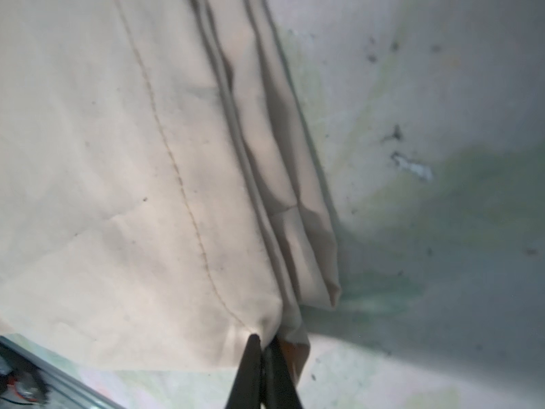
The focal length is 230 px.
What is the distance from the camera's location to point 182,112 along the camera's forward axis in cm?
7.1

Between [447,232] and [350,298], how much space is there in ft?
0.123

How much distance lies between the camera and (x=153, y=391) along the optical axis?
7.00 inches

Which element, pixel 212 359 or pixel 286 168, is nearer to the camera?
pixel 286 168

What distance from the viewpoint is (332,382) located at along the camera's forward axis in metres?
0.103

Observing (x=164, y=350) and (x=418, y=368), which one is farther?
(x=164, y=350)

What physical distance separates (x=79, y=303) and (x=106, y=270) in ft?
0.152

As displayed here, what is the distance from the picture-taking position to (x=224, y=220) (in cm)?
8.0

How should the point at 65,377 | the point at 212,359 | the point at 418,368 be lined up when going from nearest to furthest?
1. the point at 418,368
2. the point at 212,359
3. the point at 65,377

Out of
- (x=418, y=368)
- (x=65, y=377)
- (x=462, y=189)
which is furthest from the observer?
(x=65, y=377)

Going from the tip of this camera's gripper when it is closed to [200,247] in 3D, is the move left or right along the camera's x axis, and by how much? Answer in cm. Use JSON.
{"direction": "left", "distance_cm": 2.1}

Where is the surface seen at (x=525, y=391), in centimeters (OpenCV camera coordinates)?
(8.0, 5.5, 7.5)

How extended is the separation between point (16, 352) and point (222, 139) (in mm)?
466

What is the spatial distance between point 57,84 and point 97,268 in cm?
7.6

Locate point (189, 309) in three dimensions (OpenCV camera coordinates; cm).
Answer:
(-3.6, 4.3, 9.7)

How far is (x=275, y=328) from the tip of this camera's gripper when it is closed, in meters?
0.015

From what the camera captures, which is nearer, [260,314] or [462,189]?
[462,189]

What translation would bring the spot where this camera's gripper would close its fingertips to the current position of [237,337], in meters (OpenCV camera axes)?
(-0.009, 0.001, 0.006)

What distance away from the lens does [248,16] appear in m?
0.066

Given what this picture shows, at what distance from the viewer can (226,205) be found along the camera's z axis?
3.09 inches

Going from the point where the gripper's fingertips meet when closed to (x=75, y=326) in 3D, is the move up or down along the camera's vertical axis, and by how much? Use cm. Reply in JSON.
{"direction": "down", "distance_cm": 2.0}

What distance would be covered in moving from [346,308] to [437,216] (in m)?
0.044

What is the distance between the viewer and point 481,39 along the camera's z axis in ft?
0.182

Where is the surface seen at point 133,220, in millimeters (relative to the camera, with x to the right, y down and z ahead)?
(-57, 6, 91)

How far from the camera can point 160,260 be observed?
92 mm

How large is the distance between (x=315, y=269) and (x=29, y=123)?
5.37 inches

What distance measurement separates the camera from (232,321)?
0.315 feet
